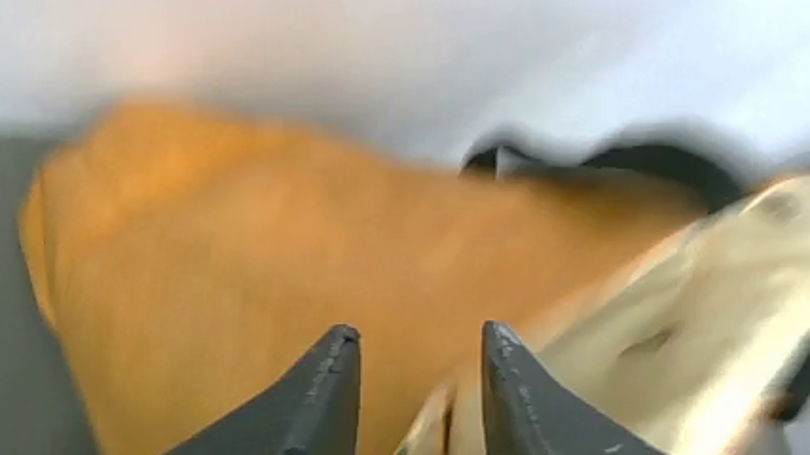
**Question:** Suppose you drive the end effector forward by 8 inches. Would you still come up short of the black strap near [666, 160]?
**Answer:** no

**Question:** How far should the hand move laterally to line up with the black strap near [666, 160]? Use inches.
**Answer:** right 3.2

